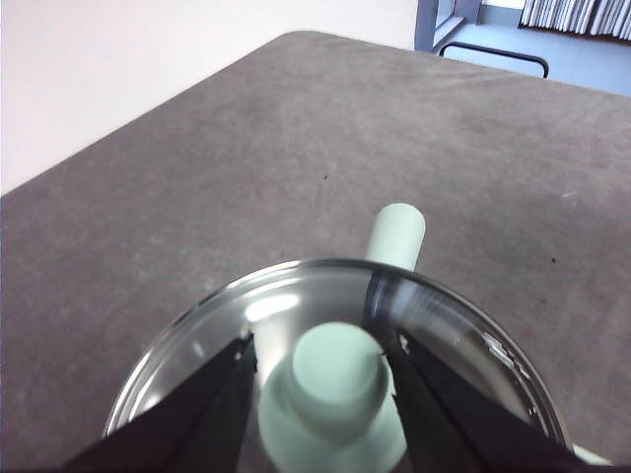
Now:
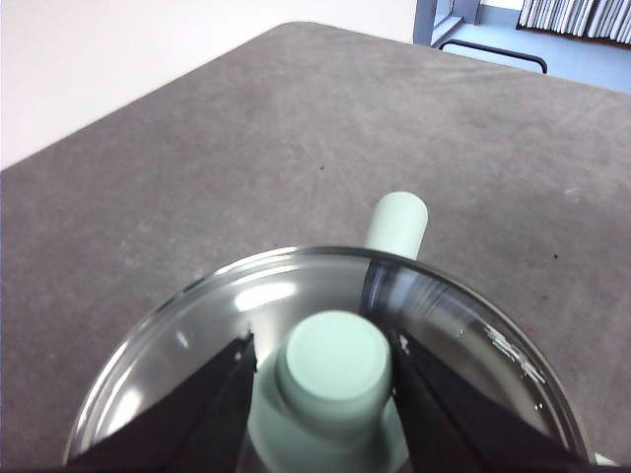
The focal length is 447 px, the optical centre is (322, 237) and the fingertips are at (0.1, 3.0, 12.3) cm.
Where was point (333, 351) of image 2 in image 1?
[334, 359]
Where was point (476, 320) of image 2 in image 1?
[472, 329]
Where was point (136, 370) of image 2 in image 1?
[157, 379]
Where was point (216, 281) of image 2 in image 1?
[228, 294]
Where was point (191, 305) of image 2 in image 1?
[206, 317]
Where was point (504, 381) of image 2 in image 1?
[500, 386]
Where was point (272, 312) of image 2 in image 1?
[280, 321]
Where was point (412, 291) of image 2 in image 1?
[413, 300]
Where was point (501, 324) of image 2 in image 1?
[495, 333]
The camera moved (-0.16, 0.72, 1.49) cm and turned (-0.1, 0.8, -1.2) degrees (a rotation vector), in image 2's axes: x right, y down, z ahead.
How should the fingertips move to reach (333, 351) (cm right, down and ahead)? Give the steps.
In image 1: (334, 359)
Lens distortion: small
Without the rotation = (334, 359) rotated by (0.1, -0.8, 1.2) degrees = (325, 358)
Disparity in x = 325 - 333 = -8 px, too small to triangulate
Estimated depth ≈ 11.5 cm
Right of the camera = (x - centre x) · depth / focal length = (333 - 322) · 11.5 / 447 = 0.3 cm
Down from the camera = (y - centre y) · depth / focal length = (351 - 237) · 11.5 / 447 = 2.9 cm
Offset = (right, down, depth) - fingertips = (0.3, 2.9, 11.5) - (0.1, 3.0, 12.3) = (0.2, -0.1, -0.8) cm
Would closing now pinch that exact spot? yes
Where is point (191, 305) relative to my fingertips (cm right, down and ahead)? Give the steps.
In image 1: (206, 317)
Lens distortion: small
Without the rotation = (206, 317) rotated by (0.1, -0.8, 1.2) degrees = (198, 314)
Disparity in y = 314 - 305 = 9 px, too small to triangulate
Estimated depth ≈ 17.6 cm
Right of the camera = (x - centre x) · depth / focal length = (191 - 322) · 17.6 / 447 = -5.2 cm
Down from the camera = (y - centre y) · depth / focal length = (305 - 237) · 17.6 / 447 = 2.7 cm
Offset = (right, down, depth) - fingertips = (-5.2, 2.7, 17.6) - (0.1, 3.0, 12.3) = (-5.3, -0.3, 5.3) cm
Would closing now pinch that exact spot? no
